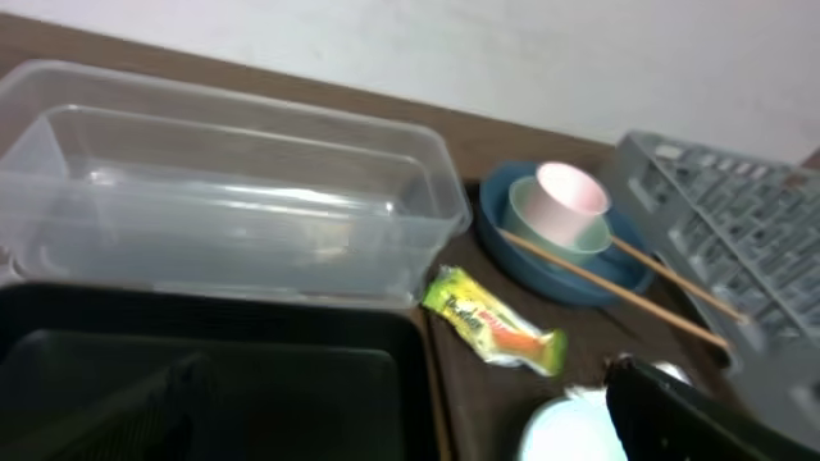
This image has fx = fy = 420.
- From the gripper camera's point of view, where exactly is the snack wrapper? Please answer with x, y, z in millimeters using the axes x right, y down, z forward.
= (80, 95, 372)
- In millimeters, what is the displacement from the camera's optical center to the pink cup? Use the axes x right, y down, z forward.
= (173, -41, 437)
